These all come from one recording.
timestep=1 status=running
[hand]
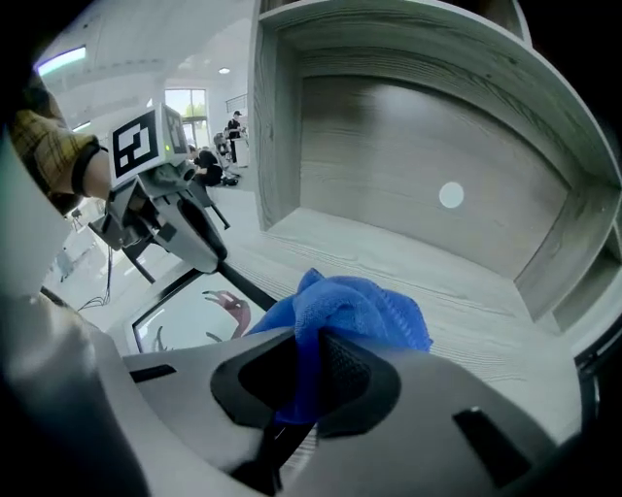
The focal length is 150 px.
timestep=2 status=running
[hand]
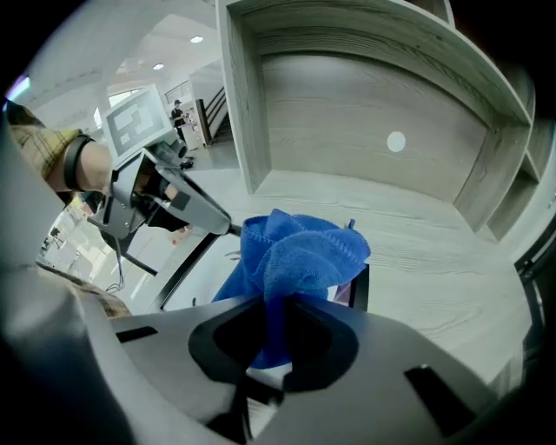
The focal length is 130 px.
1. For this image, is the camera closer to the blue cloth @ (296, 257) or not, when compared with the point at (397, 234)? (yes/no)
Yes.
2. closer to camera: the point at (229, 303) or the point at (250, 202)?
The point at (229, 303).
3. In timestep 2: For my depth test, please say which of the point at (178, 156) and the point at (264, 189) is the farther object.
The point at (264, 189).
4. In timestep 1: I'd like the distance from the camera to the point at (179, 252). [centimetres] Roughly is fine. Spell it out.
Thirteen centimetres.
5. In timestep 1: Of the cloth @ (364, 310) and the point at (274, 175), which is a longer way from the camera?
The point at (274, 175).
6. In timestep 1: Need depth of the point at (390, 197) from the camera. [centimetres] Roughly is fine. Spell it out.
Twenty-five centimetres.
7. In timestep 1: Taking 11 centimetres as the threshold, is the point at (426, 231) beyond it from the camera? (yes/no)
Yes.
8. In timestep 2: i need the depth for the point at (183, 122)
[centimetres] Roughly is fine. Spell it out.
Two hundred thirty-four centimetres.
